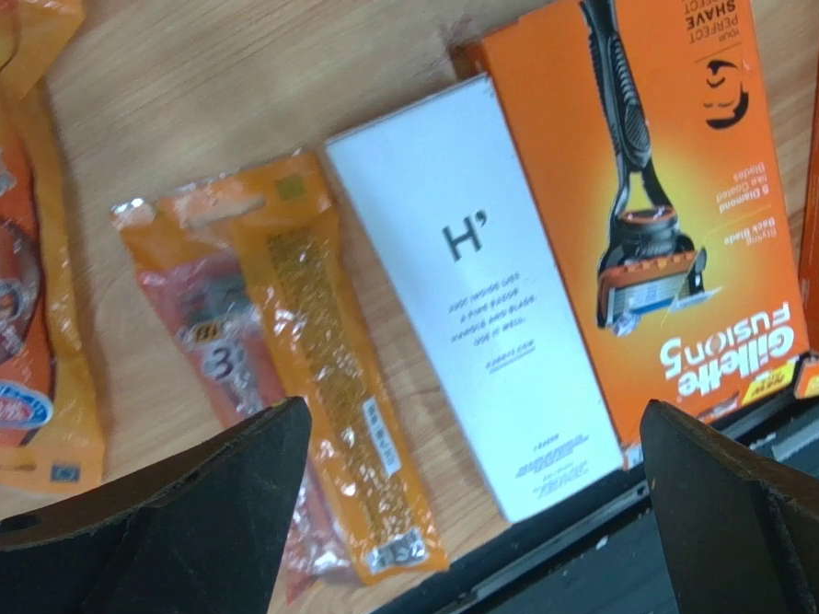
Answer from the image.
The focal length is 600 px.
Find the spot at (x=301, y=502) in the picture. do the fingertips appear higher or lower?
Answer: higher
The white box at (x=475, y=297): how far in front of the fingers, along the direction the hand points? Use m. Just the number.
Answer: 0.066
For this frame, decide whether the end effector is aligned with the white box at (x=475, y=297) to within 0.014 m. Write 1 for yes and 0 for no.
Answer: 0
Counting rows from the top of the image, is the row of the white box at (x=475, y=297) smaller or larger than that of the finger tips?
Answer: smaller
